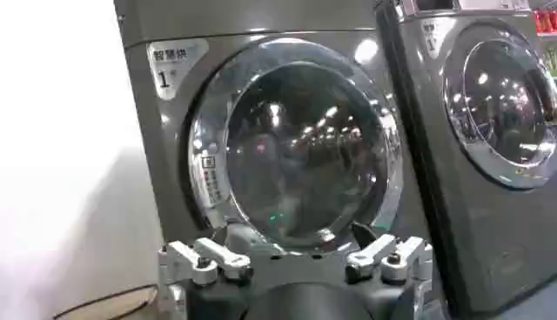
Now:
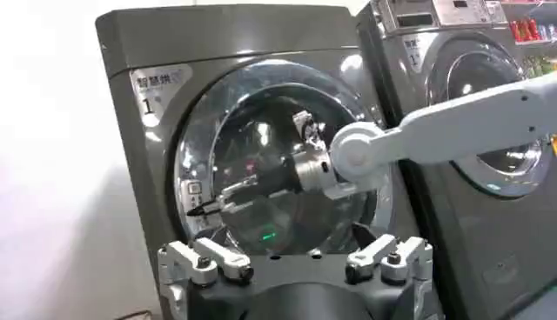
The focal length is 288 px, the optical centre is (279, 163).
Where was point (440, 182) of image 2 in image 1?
[450, 170]
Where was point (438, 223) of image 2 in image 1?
[445, 211]
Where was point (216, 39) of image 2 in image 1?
[232, 15]
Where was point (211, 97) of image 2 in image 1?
[225, 74]
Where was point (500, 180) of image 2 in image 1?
[511, 172]
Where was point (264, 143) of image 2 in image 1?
[275, 124]
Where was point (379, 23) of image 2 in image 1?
[398, 6]
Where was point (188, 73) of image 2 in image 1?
[203, 48]
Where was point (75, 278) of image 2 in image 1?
[85, 250]
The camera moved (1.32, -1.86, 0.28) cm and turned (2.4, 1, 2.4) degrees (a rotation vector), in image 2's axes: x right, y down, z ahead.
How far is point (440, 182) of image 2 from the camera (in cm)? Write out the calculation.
In image 1: (450, 170)
Lens distortion: small
Without the rotation = (450, 170) rotated by (-2.4, -1, -2.4) degrees = (444, 175)
Shift in y = 175 - 182 = -7 px, too small to triangulate
Depth by eye: about 83.7 cm
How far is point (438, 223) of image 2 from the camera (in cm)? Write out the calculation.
In image 1: (445, 211)
Lens distortion: small
Without the rotation = (445, 211) rotated by (-2.4, -1, -2.4) degrees = (442, 216)
Shift in y = 216 - 223 = -7 px, too small to triangulate
Depth by eye: about 82.3 cm
